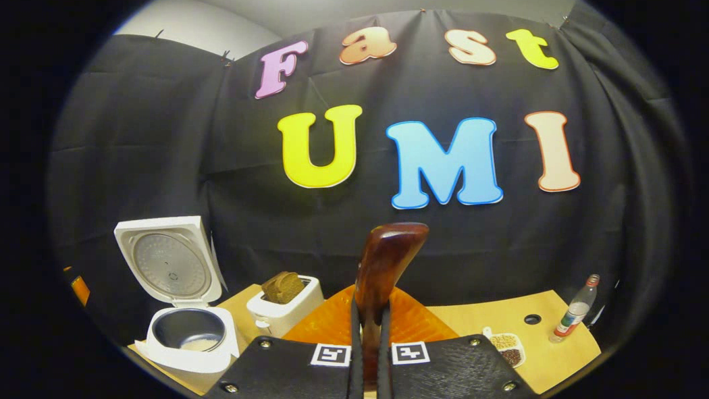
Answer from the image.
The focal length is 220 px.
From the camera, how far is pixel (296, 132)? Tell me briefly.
From where the picture was taken, pixel (296, 132) is about 77.2 cm away.
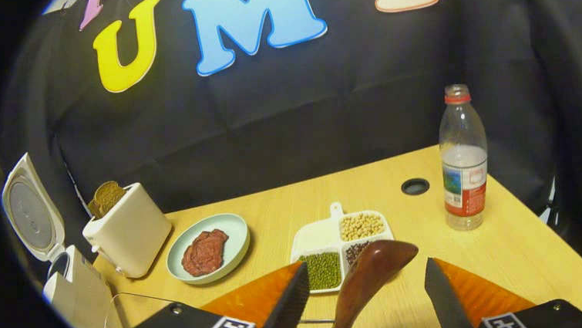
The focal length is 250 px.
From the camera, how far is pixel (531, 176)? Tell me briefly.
From where the picture was taken, pixel (531, 176) is about 40.4 cm away.
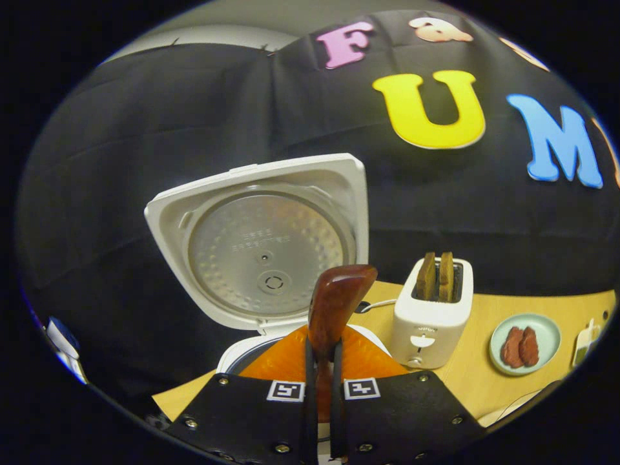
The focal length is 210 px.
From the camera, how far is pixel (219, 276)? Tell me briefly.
From where the picture was taken, pixel (219, 276) is about 22.7 cm away.
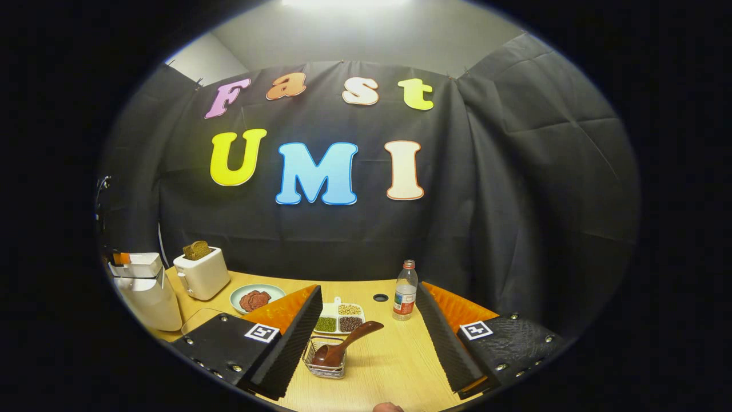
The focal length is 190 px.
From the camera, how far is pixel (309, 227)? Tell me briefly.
From where the picture was taken, pixel (309, 227) is about 75.6 cm away.
